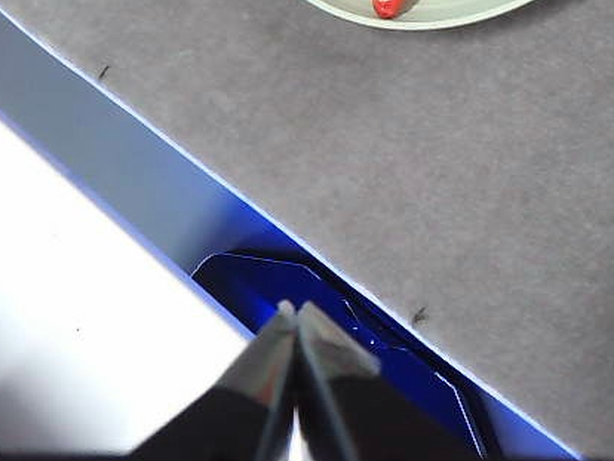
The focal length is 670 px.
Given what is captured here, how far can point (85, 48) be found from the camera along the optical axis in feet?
1.233

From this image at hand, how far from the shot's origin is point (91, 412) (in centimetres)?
33.7

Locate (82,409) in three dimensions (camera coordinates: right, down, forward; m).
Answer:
(-0.112, 0.089, 0.339)

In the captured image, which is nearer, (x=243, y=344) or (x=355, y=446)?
(x=355, y=446)

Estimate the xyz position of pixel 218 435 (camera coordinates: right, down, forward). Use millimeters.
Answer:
(-11, 26, 85)

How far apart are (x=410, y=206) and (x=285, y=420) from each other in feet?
0.697

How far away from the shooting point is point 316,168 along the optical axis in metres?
0.328

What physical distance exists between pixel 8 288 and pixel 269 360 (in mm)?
298

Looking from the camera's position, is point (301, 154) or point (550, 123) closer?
point (550, 123)

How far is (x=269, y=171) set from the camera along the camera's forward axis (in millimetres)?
335

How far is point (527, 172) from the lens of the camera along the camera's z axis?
30.1 cm

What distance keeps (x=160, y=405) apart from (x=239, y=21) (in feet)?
0.660

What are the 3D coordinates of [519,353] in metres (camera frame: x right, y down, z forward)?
(0.091, 0.052, 0.290)

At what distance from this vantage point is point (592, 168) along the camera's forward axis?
0.962 ft

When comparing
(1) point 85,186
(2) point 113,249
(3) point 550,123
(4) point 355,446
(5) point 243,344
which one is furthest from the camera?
(1) point 85,186

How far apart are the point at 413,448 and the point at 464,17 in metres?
0.260

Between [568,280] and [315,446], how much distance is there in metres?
0.214

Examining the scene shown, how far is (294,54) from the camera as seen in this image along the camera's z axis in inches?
13.44

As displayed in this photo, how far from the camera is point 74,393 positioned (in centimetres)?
34.1

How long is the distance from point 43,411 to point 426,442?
1.005 ft

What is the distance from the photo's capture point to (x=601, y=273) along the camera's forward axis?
0.286m

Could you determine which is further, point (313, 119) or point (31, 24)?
point (31, 24)

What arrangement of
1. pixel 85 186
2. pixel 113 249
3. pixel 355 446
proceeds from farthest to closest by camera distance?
pixel 85 186
pixel 113 249
pixel 355 446
